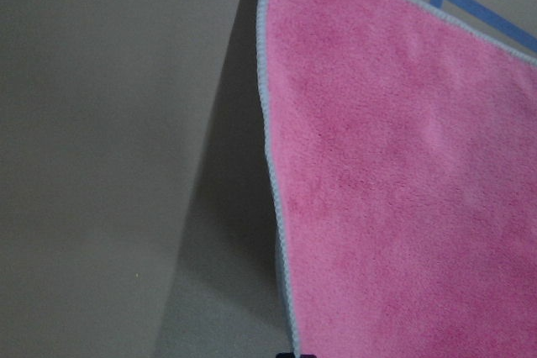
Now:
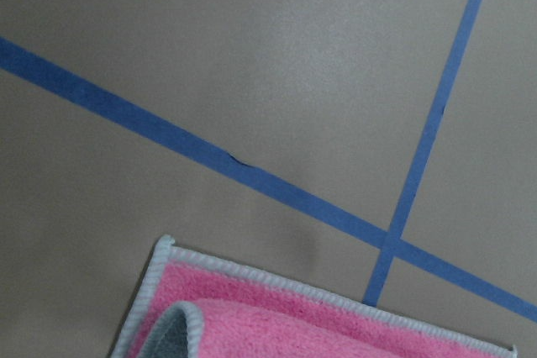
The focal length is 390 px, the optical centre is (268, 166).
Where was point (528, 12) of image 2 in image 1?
out of view
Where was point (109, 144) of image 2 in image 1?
out of view
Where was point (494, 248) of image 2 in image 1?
[526, 0]
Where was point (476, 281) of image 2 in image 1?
[513, 28]
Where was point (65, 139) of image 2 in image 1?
out of view
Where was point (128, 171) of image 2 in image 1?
out of view
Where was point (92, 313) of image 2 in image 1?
[226, 20]
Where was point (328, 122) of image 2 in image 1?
out of view
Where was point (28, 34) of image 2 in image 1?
out of view
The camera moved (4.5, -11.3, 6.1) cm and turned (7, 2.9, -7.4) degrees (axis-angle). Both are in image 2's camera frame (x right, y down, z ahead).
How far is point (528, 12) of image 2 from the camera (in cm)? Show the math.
Match in image 1: out of view, so can't triangulate
Depth ~ 25.7 cm
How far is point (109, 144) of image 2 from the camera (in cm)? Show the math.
Match in image 1: out of view, so can't triangulate
Depth ~ 15.6 cm
